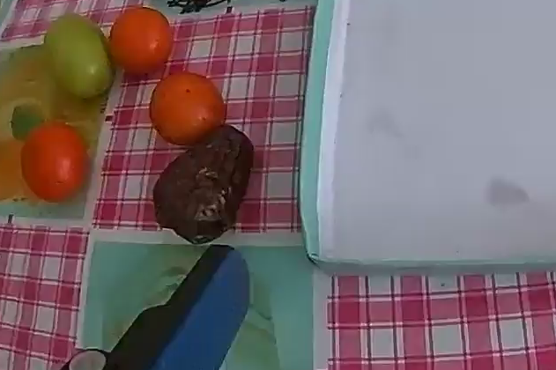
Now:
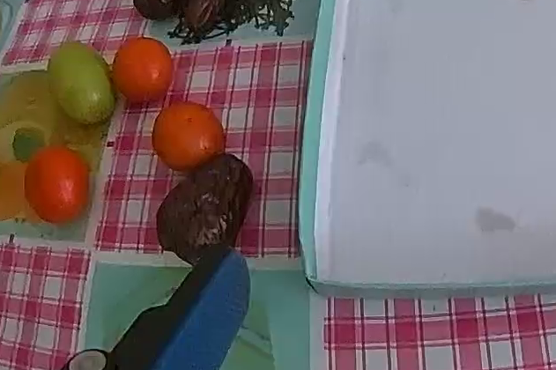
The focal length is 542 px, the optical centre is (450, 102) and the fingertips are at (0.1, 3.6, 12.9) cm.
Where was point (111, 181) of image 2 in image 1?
[109, 157]
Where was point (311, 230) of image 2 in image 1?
[313, 205]
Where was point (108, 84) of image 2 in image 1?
[106, 56]
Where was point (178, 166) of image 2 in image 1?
[177, 139]
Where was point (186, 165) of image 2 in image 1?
[185, 138]
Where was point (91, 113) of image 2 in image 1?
[89, 86]
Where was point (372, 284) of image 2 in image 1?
[377, 261]
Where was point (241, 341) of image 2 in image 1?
[243, 328]
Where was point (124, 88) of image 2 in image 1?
[122, 60]
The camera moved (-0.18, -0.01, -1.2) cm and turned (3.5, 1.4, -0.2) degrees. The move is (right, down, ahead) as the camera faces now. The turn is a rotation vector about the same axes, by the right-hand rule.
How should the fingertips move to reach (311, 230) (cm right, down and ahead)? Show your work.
Same point in image 1: (313, 205)
Lens distortion: too large to triangulate
Estimated depth ≈ 21.8 cm
Right of the camera ≈ -5.8 cm
Down from the camera ≈ 5.4 cm
Offset = (right, down, depth) − fingertips = (-5.8, 5.4, 21.8) − (0.1, 3.6, 12.9) = (-5.9, 1.8, 8.9) cm
Between the fingers? no
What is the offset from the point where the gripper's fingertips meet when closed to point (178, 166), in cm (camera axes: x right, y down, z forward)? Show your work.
Same point in image 1: (177, 139)
Lens distortion: too large to triangulate
Estimated depth ≈ 23.5 cm
Right of the camera ≈ -13.0 cm
Down from the camera ≈ 3.1 cm
Offset = (right, down, depth) − fingertips = (-13.0, 3.1, 23.5) − (0.1, 3.6, 12.9) = (-13.1, -0.5, 10.6) cm
Between the fingers? no
